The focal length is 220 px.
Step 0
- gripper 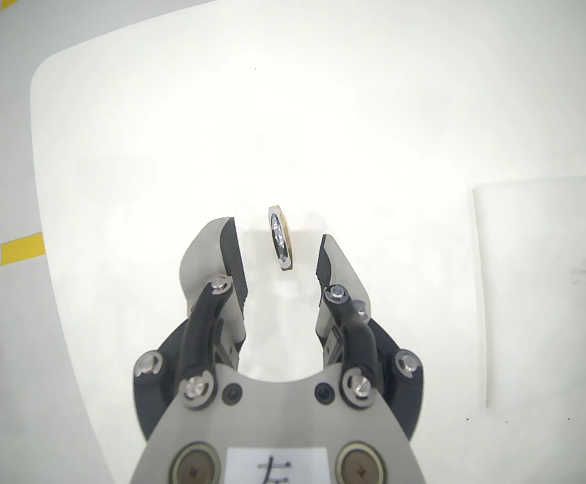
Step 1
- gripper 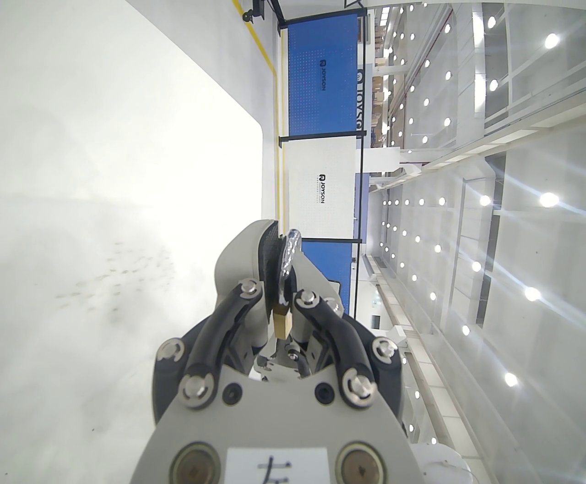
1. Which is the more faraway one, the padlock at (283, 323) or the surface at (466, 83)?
the surface at (466, 83)
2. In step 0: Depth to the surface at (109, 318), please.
approximately 18.1 cm
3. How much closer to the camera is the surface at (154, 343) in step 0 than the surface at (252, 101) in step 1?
206.1 cm
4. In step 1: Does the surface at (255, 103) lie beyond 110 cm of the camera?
yes
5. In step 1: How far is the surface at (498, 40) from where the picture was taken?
approximately 309.3 cm
